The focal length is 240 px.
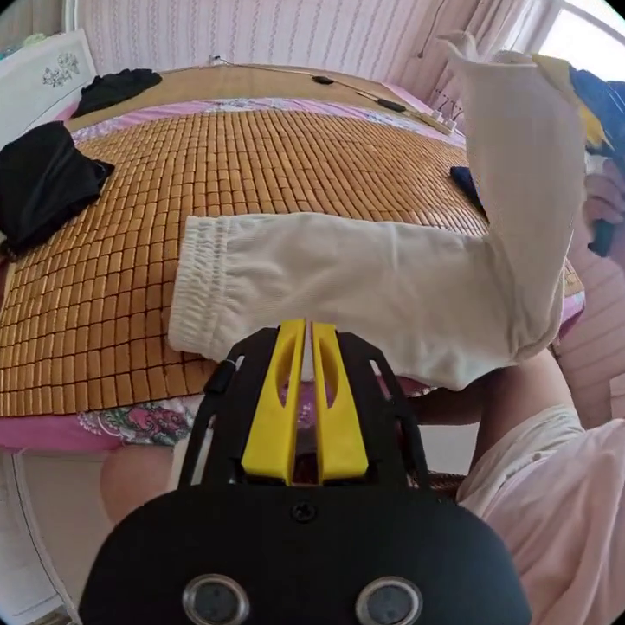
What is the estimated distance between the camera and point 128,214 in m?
0.400

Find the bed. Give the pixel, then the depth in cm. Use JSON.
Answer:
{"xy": [153, 182], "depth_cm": 45.2}

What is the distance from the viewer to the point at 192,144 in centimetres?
54.5

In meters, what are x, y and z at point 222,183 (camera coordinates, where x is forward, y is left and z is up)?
(0.486, 0.205, 0.294)

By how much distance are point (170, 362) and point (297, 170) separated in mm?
532

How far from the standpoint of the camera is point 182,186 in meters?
0.463

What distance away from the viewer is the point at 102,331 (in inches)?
11.58

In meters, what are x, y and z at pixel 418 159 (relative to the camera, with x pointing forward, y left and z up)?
(0.758, -0.395, 0.574)

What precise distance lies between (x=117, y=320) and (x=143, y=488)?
9.99 inches

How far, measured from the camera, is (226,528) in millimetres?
39

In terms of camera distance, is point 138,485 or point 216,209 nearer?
point 138,485

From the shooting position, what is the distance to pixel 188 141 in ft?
1.819

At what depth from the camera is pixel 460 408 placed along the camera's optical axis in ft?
1.885

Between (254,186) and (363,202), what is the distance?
0.260 meters

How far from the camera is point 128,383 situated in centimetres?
27.2

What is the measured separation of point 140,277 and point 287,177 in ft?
1.329

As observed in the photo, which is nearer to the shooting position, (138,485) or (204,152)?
(138,485)

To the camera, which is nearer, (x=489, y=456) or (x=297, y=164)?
(x=489, y=456)

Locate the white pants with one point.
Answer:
[344,285]
